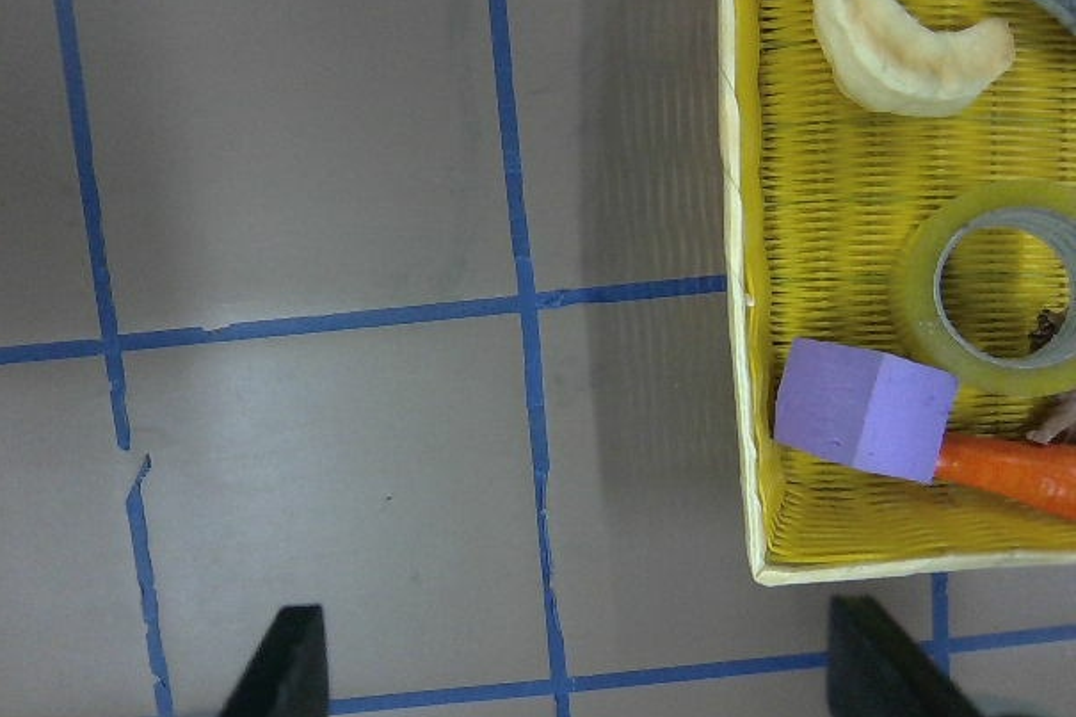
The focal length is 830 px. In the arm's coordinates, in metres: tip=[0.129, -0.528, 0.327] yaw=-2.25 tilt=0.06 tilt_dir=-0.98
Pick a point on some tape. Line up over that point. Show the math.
Tape: pixel (1037, 209)
Going straight down, the gripper lands at: (526, 394)
Offset right in the image ~ 0.260 m
Offset up in the image ~ 0.098 m
Image right, in the arm's axes = (cos(yaw), sin(yaw)) = (cos(-2.25), sin(-2.25)) = (-0.628, -0.778)
Image up, in the arm's axes = (-sin(yaw), cos(yaw)) = (0.778, -0.628)
Move = offset right * image right + offset up * image up = 0.260 * (-0.628, -0.778) + 0.098 * (0.778, -0.628) = (-0.087, -0.264) m
Target = tip + move = (0.129, -0.528) + (-0.087, -0.264) = (0.042, -0.792) m
Length of the move = sqrt((-0.087)**2 + (-0.264)**2) = 0.278 m
Already lined up (within 0.02 m)? 0.278 >= 0.02, so no
